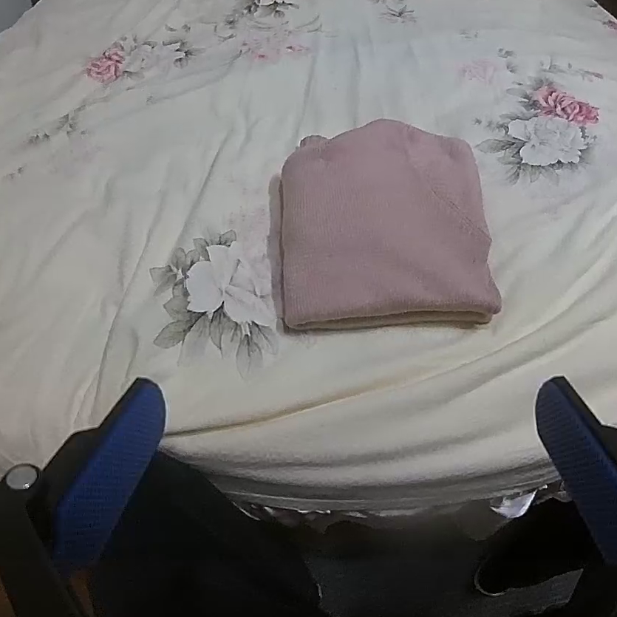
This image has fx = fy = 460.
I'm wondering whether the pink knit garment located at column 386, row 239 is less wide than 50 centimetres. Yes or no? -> yes
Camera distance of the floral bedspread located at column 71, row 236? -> 44.1 centimetres
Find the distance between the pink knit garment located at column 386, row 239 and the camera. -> 48.3 centimetres
